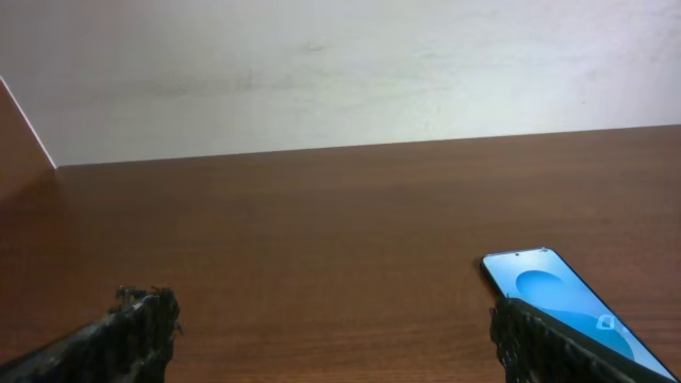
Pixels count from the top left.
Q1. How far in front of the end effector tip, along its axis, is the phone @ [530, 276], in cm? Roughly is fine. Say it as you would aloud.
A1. Eighteen centimetres

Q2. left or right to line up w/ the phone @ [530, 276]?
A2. Right

